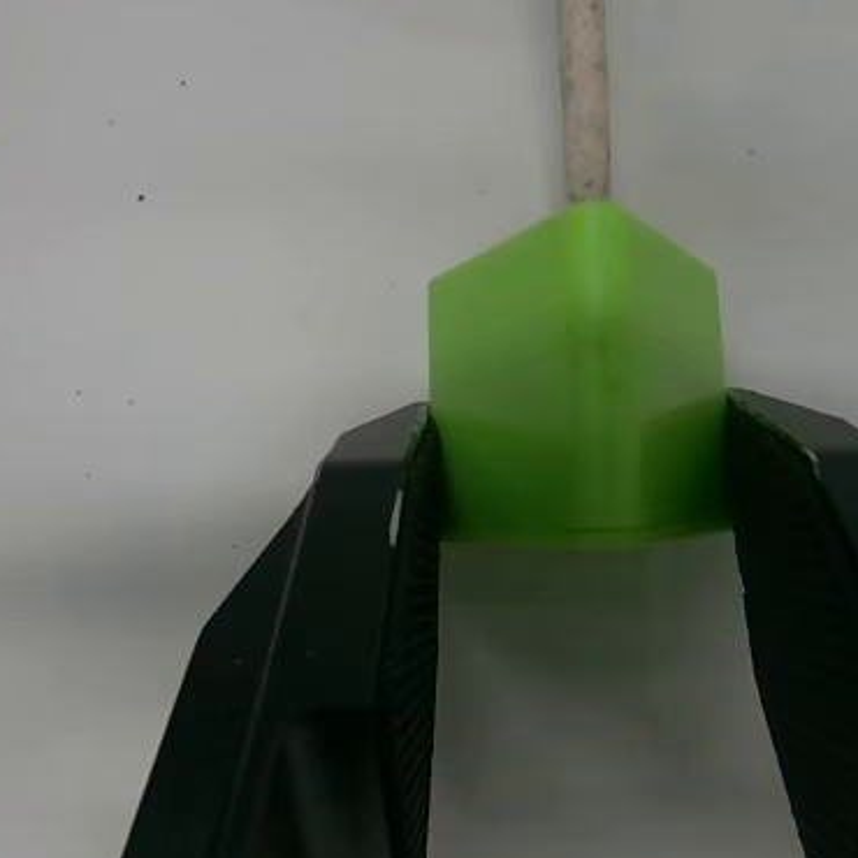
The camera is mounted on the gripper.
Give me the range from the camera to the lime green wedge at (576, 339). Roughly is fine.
~8 centimetres.
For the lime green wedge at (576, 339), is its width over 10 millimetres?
Yes.
